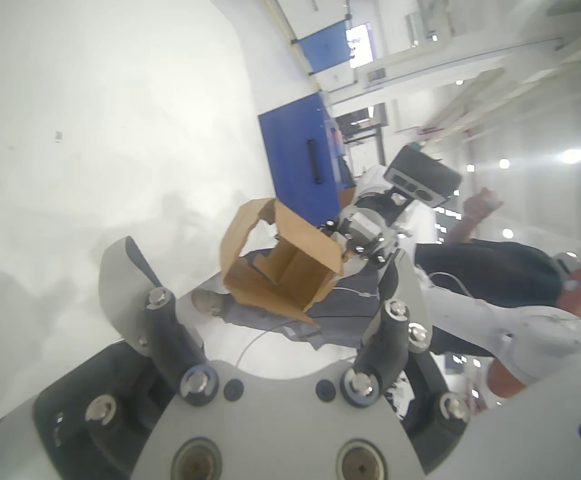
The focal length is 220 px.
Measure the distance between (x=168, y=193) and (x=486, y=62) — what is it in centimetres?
776.5

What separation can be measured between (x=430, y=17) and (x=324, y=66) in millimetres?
3190

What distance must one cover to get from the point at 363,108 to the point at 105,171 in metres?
7.61

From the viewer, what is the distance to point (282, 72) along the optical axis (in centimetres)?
350.9

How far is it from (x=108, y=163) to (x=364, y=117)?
806.7 cm

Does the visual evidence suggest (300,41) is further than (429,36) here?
No

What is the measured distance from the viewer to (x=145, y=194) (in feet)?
0.91

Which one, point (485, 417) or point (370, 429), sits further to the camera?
point (485, 417)

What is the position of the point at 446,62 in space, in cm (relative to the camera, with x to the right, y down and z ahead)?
(410.3, -443.4, 498.1)

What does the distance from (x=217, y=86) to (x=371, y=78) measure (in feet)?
23.76

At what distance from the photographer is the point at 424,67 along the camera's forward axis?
5273 millimetres

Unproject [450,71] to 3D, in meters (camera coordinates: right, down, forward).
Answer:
(4.187, -4.201, 4.996)

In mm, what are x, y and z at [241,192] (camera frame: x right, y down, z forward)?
(-94, -109, 505)

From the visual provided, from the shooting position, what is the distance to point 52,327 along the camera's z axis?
17.2cm

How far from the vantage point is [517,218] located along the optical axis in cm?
453.1

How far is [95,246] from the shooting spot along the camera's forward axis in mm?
215

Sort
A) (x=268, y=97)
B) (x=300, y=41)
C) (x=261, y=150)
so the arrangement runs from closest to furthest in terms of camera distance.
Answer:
(x=261, y=150) → (x=268, y=97) → (x=300, y=41)

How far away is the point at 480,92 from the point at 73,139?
28.282ft

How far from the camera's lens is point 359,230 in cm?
28.0

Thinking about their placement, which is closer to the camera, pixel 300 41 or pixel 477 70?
pixel 300 41

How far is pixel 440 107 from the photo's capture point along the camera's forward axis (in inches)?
244.18

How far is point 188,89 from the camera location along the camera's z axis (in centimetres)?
37.9

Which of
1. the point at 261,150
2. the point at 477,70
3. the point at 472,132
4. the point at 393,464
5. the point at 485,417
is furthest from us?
the point at 472,132
